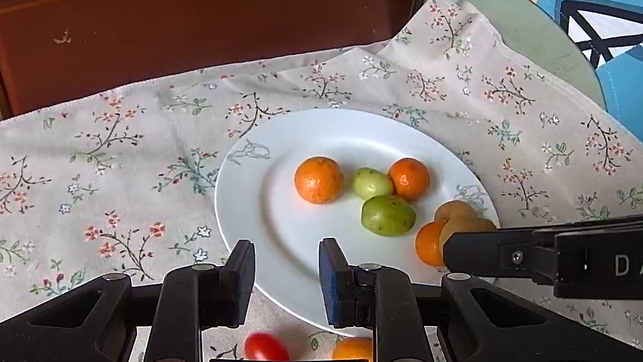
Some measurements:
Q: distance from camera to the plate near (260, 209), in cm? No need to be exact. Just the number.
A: 26
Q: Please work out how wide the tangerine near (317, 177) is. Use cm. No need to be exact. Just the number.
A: 3
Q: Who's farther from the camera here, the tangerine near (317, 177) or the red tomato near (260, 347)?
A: tangerine
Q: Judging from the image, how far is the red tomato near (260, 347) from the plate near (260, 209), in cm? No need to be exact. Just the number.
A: 10
